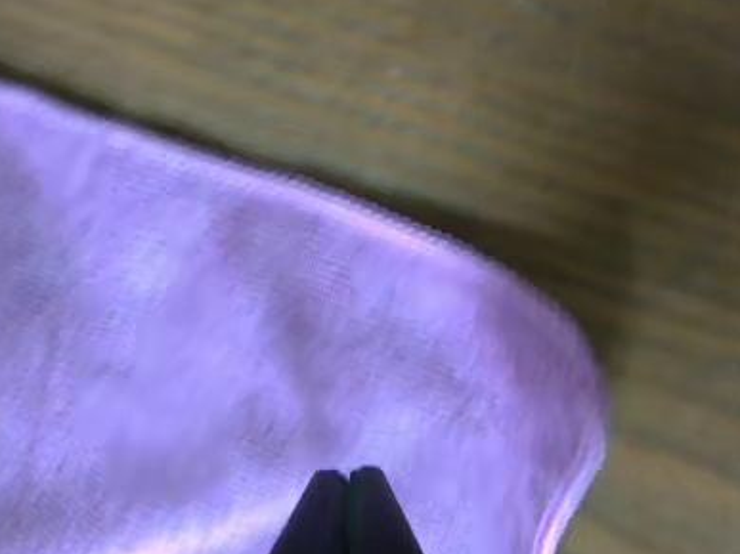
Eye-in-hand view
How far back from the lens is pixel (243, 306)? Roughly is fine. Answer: 16 centimetres.
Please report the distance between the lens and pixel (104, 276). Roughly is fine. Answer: Maybe 16 centimetres.
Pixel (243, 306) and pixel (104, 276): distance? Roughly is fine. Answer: They're about 4 centimetres apart.
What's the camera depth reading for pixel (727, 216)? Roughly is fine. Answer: Roughly 14 centimetres from the viewpoint.
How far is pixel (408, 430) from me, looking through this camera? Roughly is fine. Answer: It's 16 centimetres away.
